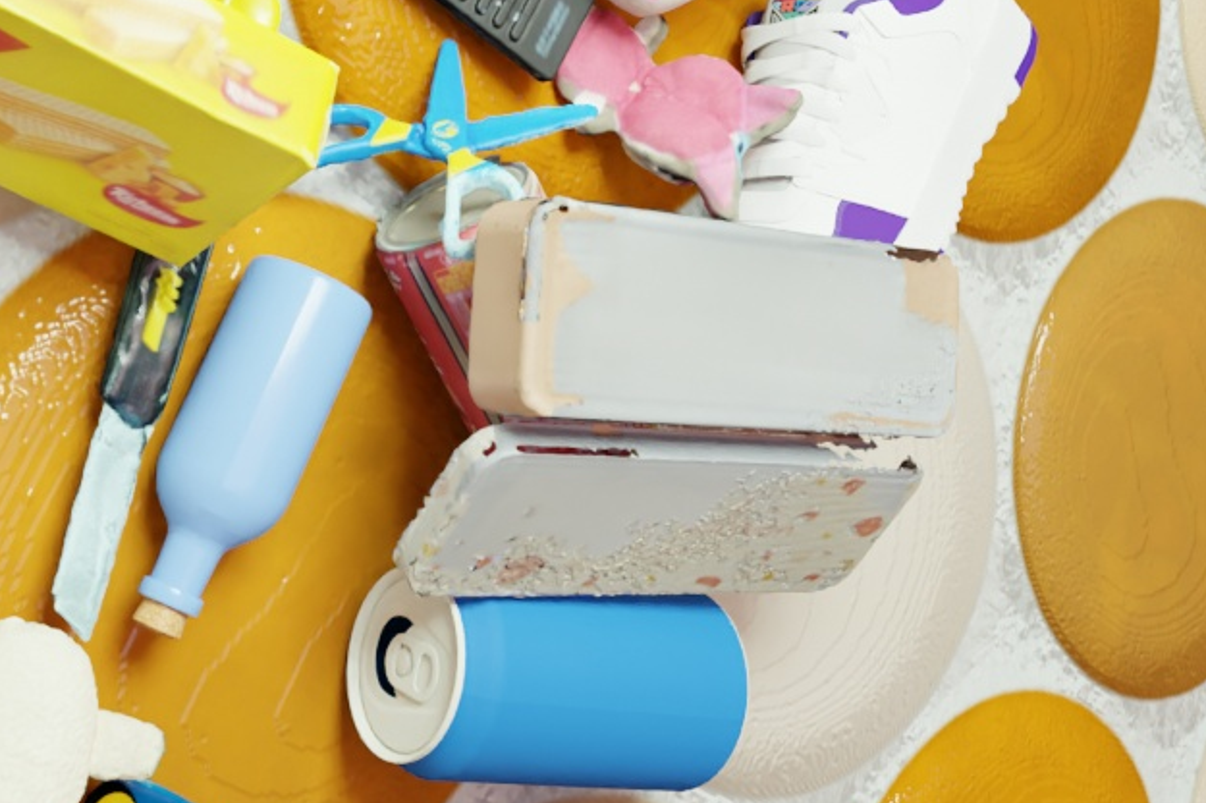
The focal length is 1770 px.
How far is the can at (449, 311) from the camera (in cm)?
67.3
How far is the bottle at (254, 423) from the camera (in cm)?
61.4
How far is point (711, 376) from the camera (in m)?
0.605
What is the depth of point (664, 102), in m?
0.707
